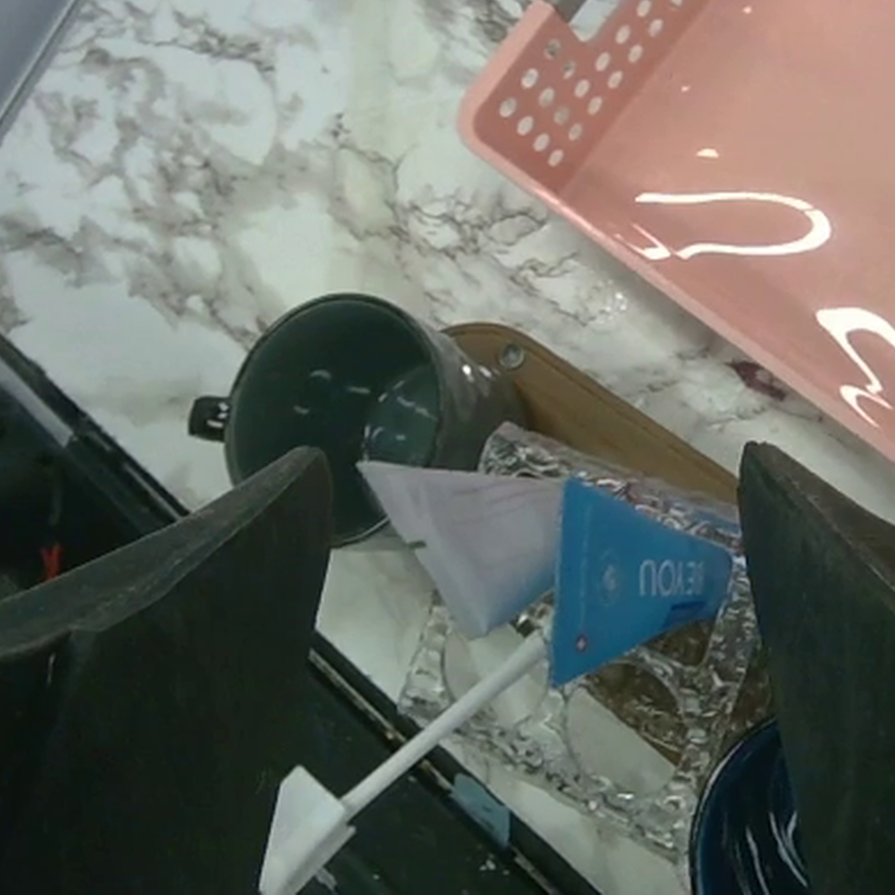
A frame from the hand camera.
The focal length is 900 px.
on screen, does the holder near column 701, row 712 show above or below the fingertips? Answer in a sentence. The holder near column 701, row 712 appears below the fingertips in the image.
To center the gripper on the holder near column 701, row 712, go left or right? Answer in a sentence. Relative to the end effector, the holder near column 701, row 712 falls on the right.
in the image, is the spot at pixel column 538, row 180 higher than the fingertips Yes.
